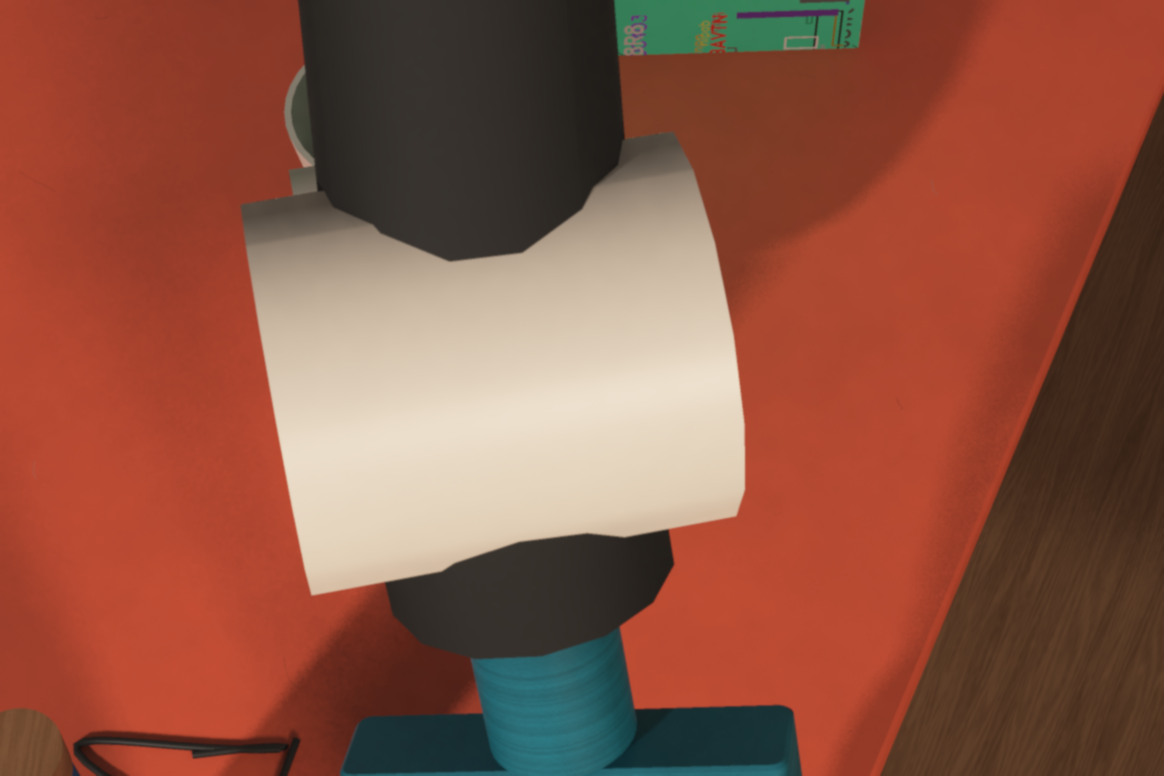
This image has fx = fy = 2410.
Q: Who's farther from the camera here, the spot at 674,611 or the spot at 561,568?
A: the spot at 674,611
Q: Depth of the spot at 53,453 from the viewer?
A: 1085 millimetres
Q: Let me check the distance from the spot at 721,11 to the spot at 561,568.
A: 594 millimetres
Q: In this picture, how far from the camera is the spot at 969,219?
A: 1151 millimetres
